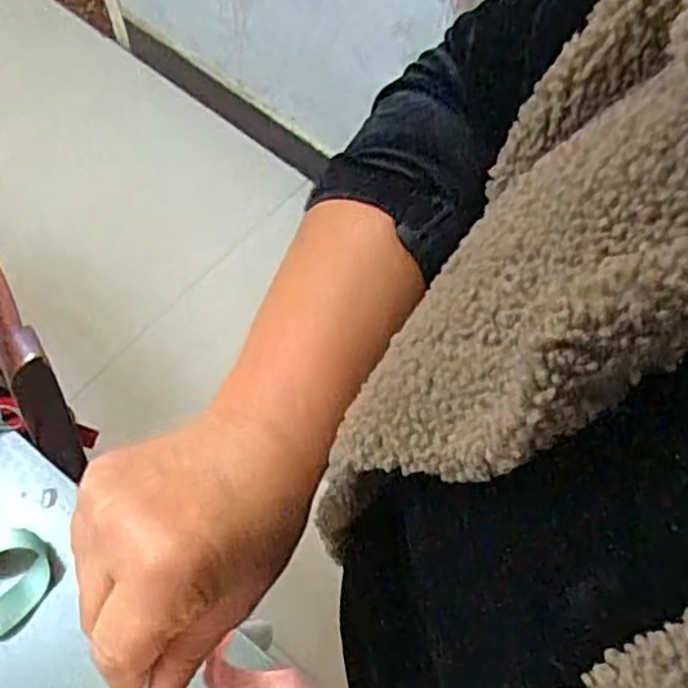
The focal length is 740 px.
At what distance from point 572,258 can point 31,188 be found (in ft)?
5.956

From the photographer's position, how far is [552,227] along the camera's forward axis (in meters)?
0.233

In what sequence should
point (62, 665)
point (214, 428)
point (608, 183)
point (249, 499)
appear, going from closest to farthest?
point (608, 183) < point (249, 499) < point (214, 428) < point (62, 665)

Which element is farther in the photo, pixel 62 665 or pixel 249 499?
pixel 62 665

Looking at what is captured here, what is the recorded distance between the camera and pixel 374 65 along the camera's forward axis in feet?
4.607

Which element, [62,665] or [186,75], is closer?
[62,665]

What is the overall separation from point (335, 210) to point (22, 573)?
1.315ft

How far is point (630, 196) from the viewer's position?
21.6 centimetres

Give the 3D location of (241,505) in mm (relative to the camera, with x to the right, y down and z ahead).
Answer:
(-39, 61, 266)

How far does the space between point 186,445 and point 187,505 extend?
3.6 centimetres

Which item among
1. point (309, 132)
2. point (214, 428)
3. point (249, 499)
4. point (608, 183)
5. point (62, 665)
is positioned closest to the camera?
point (608, 183)

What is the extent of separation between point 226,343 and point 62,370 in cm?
39.4

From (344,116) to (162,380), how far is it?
0.679 meters

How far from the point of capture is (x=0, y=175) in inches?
70.16

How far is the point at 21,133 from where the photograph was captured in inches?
69.36

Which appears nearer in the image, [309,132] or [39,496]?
[39,496]

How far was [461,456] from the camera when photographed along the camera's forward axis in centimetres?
21.0

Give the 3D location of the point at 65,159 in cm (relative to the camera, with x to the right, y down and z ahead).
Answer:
(-66.8, -42.8, 177.6)

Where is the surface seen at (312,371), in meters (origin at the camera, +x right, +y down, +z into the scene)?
(-0.014, 0.013, 0.311)

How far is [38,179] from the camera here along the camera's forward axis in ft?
5.827

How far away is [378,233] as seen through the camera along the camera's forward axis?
1.107 feet

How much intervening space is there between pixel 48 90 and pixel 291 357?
1659 mm

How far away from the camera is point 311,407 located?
30.4cm
